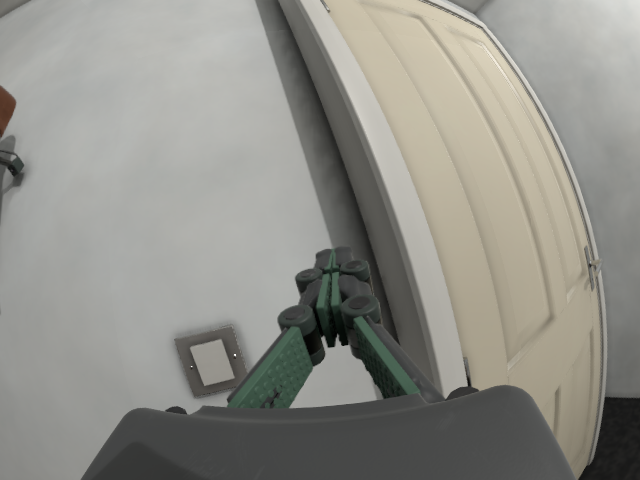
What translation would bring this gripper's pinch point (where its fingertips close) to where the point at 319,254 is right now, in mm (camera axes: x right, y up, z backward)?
(-11, 13, -6)

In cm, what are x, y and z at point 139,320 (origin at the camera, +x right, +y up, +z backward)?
(-24.5, -10.9, -29.6)

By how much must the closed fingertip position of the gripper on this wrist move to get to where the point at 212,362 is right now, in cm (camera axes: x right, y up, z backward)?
(-14.9, -13.6, -13.4)

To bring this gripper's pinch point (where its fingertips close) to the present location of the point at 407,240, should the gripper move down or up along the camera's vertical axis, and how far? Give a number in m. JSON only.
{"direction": "up", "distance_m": 0.022}

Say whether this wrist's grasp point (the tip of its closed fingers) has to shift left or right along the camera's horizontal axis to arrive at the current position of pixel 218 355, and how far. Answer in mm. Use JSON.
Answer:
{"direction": "left", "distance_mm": 141}

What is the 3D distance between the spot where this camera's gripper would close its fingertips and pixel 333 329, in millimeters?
52

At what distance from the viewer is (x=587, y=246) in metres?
0.579

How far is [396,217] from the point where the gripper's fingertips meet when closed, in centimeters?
16.8

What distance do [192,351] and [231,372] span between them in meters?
0.058

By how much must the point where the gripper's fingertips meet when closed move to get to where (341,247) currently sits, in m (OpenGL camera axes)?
(0.004, 0.017, -0.006)

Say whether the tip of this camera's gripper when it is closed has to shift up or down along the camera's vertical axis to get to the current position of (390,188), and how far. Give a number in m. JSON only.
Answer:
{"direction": "up", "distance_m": 0.085}

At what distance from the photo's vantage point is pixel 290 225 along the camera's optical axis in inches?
15.51

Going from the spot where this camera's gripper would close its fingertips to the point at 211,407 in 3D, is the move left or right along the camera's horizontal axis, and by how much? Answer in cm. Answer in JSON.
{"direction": "left", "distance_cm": 3.7}

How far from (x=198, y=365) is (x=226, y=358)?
0.129 ft

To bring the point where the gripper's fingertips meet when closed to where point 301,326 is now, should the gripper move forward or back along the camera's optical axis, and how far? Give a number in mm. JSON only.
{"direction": "back", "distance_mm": 65}

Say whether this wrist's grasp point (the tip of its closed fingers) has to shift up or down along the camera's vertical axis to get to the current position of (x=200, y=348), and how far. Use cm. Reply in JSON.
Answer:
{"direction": "down", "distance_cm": 11.6}

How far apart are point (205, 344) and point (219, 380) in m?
0.053

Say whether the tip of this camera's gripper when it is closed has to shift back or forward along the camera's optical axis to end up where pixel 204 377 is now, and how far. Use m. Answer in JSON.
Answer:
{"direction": "forward", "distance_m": 0.127}

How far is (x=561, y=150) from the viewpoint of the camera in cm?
62.6

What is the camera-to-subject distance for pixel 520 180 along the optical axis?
0.469m
